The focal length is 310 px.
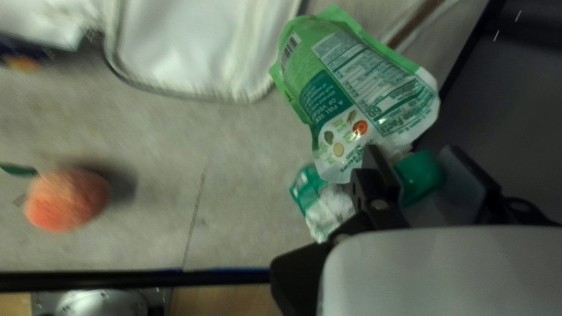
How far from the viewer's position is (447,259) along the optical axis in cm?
7.4

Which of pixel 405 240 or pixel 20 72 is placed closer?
pixel 405 240

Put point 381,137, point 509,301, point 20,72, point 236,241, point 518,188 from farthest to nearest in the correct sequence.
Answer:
point 236,241 > point 518,188 > point 20,72 > point 381,137 > point 509,301

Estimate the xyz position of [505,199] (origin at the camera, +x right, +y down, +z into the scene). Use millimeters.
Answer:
(84, 16, 117)

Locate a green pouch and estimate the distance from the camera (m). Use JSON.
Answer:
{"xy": [351, 83], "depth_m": 0.179}

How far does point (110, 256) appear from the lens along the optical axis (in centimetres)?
44.5

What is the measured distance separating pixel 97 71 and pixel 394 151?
1.011ft

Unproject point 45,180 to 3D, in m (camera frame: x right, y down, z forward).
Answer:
(-0.235, 0.023, 0.313)

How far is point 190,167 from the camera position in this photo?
409mm

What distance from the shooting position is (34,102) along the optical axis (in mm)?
322

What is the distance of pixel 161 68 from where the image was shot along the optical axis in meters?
0.31

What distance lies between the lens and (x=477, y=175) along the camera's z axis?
0.413ft

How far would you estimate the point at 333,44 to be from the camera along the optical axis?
20.0 centimetres

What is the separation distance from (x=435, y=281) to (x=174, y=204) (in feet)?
1.33

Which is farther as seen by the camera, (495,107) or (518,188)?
(495,107)

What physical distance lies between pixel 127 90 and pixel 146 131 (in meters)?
0.05

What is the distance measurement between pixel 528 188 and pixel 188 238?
0.45 metres

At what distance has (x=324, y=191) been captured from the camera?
41.8 centimetres
